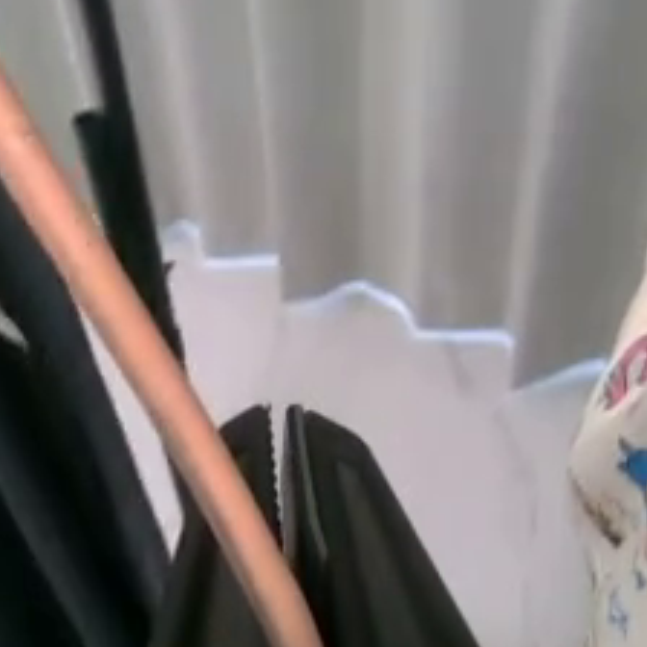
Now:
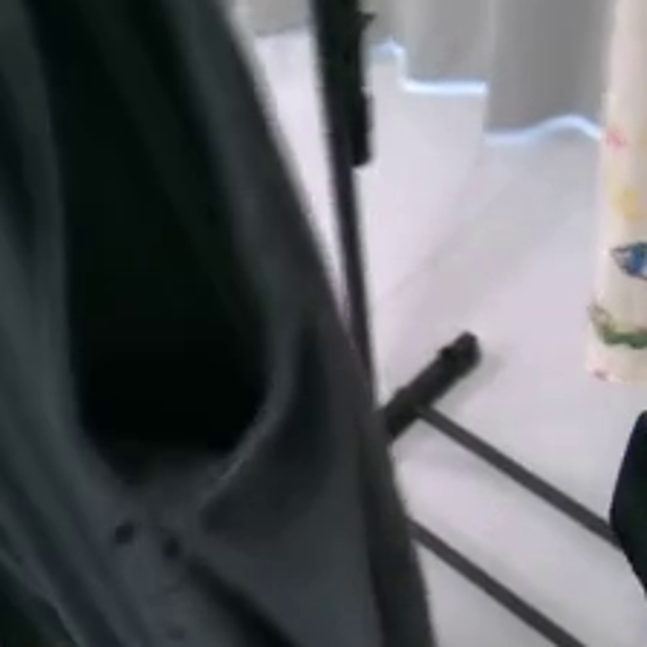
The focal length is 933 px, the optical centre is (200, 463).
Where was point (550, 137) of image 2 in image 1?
[343, 303]
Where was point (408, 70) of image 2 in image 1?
[206, 249]
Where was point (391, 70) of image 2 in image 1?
[190, 249]
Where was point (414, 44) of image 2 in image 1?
[208, 227]
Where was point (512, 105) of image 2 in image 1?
[305, 277]
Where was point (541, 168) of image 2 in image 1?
[339, 333]
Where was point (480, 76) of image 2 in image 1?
[272, 251]
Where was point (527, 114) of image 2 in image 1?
[319, 283]
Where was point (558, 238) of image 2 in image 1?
[365, 398]
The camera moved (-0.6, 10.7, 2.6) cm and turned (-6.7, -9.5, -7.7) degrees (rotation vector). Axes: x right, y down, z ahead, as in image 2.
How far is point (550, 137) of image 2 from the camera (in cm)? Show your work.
Same point in image 1: (343, 303)
Lens distortion: small
Corrected for the turn = (343, 303) rotated by (6.7, 9.5, 7.7) degrees = (543, 212)
Shift in y = 212 - 137 = 75 px
Pixels from centre = 212 - 463 = -251 px
Depth = (focal length × move down - pixels from centre × move ahead) / shift = (933 × 10.7 - (-251) × 2.6) / 75 = (9983.1 - (-652.6)) / 75 = 10635.7 / 75 = 141.8 cm
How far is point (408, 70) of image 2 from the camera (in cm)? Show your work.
Same point in image 1: (206, 249)
Lens distortion: small
Corrected for the turn = (206, 249) rotated by (6.7, 9.5, 7.7) degrees = (403, 139)
Shift in y = 139 - 70 = 69 px
Pixels from centre = 139 - 463 = -324 px
Depth = (focal length × move down - pixels from centre × move ahead) / shift = (933 × 10.7 - (-324) × 2.6) / 69 = (9983.1 - (-842.4)) / 69 = 10825.5 / 69 = 156.9 cm
